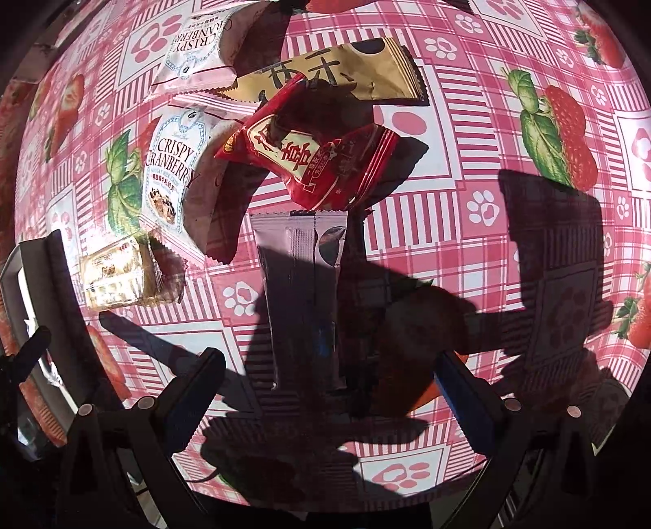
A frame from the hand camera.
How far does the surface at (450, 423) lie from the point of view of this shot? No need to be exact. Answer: 13 cm
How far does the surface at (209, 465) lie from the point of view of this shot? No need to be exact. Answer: 17 cm
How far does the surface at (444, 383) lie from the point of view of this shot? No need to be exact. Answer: 9 cm
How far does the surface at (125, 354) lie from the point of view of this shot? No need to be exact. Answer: 14 cm
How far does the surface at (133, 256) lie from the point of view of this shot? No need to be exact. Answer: 12 cm
